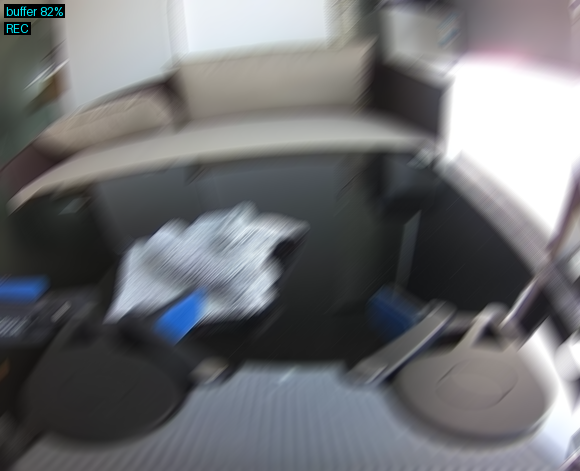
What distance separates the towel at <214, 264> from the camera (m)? 0.203
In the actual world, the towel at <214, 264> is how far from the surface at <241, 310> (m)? 0.042
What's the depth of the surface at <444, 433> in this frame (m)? 0.035
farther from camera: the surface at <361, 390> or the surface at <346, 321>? surface at <346, 321>
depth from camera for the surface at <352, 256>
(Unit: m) 0.252
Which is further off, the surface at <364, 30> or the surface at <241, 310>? surface at <364, 30>
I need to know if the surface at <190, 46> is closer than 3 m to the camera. yep
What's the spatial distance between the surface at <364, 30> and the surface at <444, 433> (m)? 1.971
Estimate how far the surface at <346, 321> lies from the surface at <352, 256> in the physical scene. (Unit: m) 0.078
